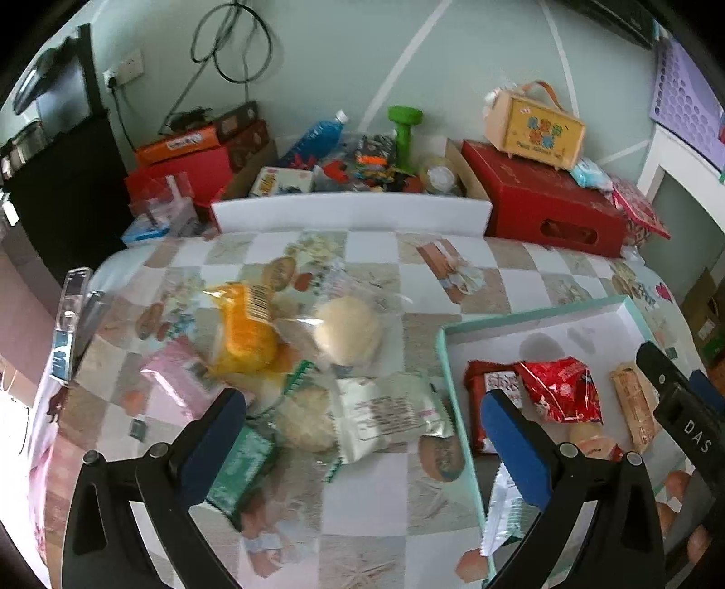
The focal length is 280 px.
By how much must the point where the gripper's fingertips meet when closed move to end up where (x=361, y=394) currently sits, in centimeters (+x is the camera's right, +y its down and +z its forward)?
(0.0, 2.4, 6.3)

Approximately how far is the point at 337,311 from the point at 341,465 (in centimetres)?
12.0

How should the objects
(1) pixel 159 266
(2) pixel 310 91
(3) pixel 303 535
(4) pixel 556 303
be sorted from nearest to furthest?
(3) pixel 303 535 < (4) pixel 556 303 < (1) pixel 159 266 < (2) pixel 310 91

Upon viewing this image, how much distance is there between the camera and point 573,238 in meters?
0.391

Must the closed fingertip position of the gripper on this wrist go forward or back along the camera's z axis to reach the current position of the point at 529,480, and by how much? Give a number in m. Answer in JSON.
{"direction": "back", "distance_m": 0.068}

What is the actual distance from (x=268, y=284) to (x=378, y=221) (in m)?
0.170

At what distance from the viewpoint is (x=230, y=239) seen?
34.1cm

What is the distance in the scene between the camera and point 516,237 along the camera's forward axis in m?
0.402

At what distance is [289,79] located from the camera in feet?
1.414

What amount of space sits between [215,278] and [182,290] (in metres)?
0.048

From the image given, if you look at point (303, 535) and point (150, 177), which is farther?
point (150, 177)

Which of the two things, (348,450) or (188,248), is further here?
(188,248)

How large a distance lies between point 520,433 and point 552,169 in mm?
631

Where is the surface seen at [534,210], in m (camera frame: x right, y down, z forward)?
(0.286, -0.168, 0.374)

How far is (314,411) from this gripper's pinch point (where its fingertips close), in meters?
0.080

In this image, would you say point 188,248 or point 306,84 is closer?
point 188,248

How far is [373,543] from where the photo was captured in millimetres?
147

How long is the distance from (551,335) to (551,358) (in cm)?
2.8

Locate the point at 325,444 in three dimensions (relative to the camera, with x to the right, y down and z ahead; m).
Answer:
(-0.025, 0.093, 0.179)

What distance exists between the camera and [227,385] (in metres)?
0.199

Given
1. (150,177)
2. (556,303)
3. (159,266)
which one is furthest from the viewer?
(150,177)

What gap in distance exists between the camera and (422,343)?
25.2 centimetres

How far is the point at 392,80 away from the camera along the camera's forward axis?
43.2 centimetres

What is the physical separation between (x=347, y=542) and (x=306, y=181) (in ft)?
1.632

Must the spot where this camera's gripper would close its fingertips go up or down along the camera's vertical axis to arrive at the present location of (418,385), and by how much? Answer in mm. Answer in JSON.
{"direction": "down", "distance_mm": 22}

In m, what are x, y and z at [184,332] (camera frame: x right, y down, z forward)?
(-0.190, 0.022, 0.257)

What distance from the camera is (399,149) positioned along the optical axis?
51.3 cm
